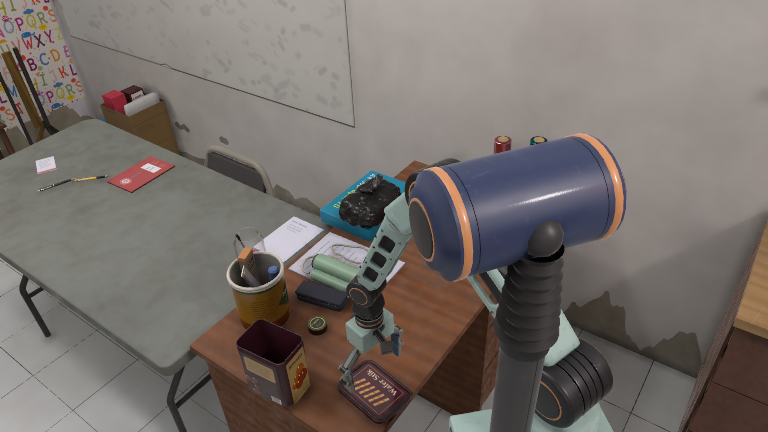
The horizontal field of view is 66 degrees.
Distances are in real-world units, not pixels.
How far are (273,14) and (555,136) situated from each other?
1402 millimetres

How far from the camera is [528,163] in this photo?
1.856 ft

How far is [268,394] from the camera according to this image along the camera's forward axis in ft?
4.679

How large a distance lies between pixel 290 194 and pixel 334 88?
2.838ft

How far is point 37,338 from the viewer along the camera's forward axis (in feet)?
8.708

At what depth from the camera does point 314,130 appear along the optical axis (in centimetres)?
294.6

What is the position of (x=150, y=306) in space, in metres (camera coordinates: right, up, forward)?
(-0.696, -0.270, 1.749)

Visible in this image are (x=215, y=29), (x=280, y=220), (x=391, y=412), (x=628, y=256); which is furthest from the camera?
(x=215, y=29)

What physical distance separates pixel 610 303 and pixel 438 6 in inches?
53.87

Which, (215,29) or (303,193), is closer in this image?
(215,29)

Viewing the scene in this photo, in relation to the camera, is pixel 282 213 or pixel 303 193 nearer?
pixel 282 213

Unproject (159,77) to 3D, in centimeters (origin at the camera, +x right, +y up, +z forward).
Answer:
(-135.5, 83.6, 354.0)

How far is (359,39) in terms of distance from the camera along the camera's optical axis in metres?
2.468

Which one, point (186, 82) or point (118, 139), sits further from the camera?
point (186, 82)

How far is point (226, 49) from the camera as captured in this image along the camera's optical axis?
3.017 meters

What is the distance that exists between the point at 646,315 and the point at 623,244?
0.336m

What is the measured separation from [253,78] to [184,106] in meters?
0.757

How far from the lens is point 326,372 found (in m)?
1.506

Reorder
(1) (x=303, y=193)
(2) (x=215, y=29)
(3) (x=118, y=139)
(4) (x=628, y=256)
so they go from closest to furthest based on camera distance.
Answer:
(4) (x=628, y=256)
(3) (x=118, y=139)
(2) (x=215, y=29)
(1) (x=303, y=193)

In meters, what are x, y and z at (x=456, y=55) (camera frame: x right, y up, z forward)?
(0.275, 0.610, 2.228)

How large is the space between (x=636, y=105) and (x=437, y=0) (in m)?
0.798

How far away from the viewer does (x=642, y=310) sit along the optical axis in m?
2.333

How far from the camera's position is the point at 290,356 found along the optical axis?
4.406ft
